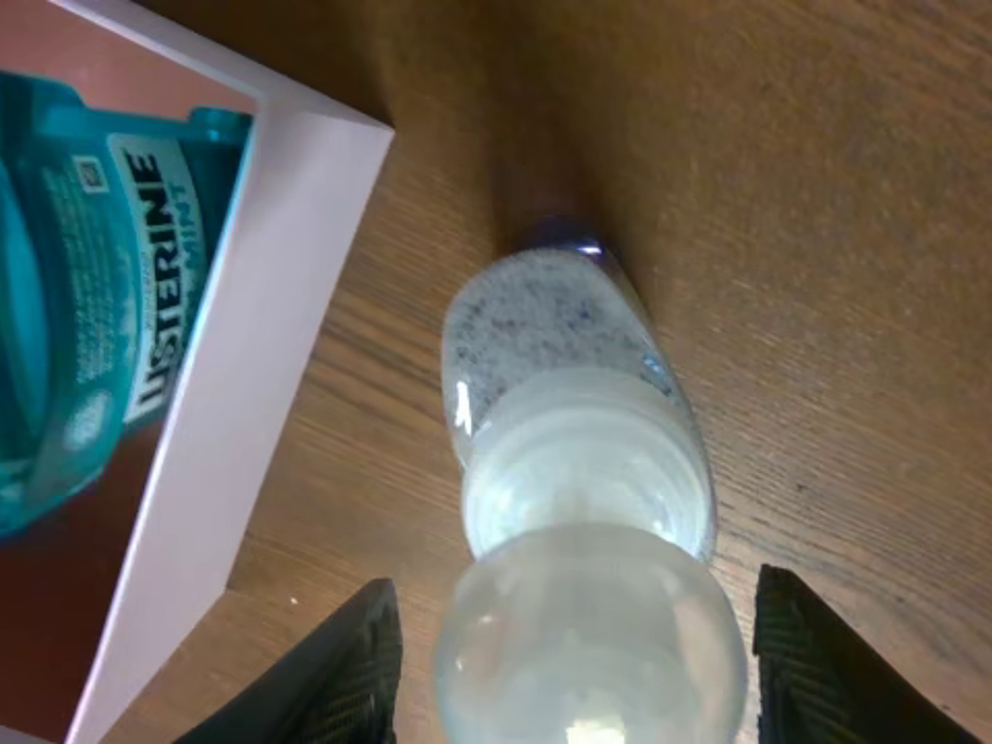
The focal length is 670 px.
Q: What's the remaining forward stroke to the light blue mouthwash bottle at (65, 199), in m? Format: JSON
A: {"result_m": 0.034}
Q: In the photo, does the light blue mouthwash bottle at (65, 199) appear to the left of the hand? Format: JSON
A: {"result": true}
